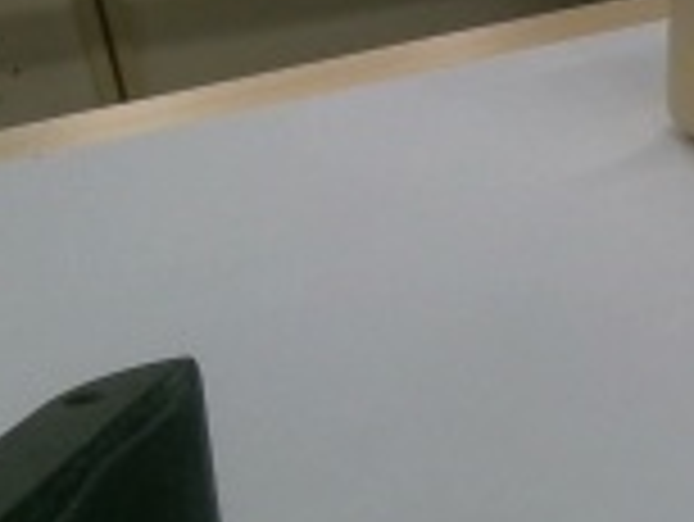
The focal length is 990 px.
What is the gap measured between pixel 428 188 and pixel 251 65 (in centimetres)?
128.9

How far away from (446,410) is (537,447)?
0.03 metres

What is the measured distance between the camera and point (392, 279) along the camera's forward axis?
345 millimetres

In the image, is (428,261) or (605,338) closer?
(605,338)

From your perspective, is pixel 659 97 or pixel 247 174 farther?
pixel 659 97

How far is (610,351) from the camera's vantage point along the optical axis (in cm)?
29.4

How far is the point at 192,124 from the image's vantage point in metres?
0.48

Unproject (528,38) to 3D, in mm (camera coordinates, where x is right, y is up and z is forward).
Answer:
(111, 135, 599)

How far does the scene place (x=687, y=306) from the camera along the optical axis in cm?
31.0

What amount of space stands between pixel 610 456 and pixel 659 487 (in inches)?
0.71

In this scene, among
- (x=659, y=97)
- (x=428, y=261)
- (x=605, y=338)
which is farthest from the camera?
(x=659, y=97)

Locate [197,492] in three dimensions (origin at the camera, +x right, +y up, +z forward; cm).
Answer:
(-1.2, -2.0, 8.7)

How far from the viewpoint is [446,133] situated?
0.45 metres

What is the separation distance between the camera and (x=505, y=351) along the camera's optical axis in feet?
0.99

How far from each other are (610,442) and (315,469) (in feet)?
0.26

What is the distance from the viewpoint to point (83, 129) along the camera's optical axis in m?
0.53

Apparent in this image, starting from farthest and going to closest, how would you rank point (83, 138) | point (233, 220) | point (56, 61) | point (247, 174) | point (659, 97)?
point (56, 61) > point (83, 138) > point (659, 97) > point (247, 174) > point (233, 220)

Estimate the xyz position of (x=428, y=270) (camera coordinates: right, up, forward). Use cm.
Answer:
(2.9, -0.3, 34.6)

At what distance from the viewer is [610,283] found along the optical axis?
0.33 metres

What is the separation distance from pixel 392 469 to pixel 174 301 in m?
0.11

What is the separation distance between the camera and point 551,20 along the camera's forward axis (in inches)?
24.89

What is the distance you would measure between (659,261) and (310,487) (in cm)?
15.3

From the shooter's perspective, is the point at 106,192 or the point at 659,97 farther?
the point at 659,97
